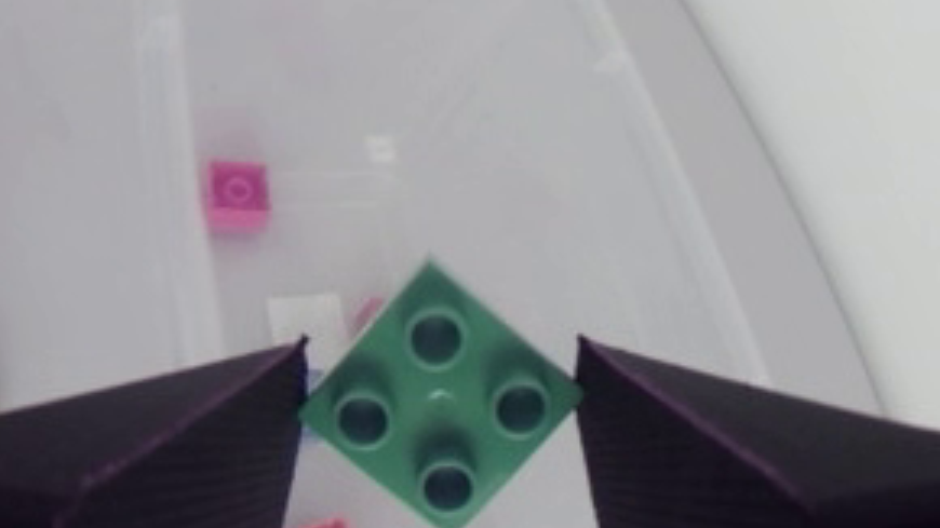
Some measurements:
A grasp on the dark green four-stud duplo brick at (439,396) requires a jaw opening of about 0.04 m.
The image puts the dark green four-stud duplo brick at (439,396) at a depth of 0.12 m.
